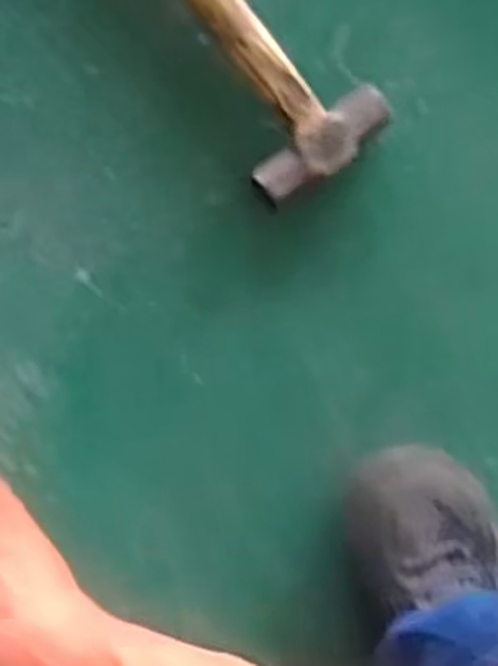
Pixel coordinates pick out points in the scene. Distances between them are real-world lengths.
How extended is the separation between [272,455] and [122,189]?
22.7cm

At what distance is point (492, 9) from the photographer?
707mm

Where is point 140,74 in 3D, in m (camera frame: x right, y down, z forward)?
(-0.078, -0.183, 0.683)

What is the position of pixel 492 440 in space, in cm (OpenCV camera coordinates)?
(18.5, 8.3, 74.9)

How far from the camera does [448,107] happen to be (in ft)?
2.354

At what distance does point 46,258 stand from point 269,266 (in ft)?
0.531

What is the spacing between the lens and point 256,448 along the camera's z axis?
726 mm

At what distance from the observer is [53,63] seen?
674 millimetres

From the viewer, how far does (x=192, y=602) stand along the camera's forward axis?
2.394 ft

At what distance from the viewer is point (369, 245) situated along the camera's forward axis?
2.367 ft

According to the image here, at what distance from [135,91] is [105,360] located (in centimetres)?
19.4

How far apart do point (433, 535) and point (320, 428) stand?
0.112 metres

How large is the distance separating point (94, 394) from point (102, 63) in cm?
23.8

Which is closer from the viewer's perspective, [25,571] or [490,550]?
[25,571]

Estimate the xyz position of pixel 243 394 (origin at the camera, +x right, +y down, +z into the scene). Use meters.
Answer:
(-0.005, 0.047, 0.719)

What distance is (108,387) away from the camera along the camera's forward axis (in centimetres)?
70.5

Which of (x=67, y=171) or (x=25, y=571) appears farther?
(x=67, y=171)

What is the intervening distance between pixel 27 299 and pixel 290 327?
0.195m

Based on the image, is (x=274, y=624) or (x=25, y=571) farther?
(x=274, y=624)

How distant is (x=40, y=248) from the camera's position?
0.683 meters

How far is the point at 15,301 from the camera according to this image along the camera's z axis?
0.684 m
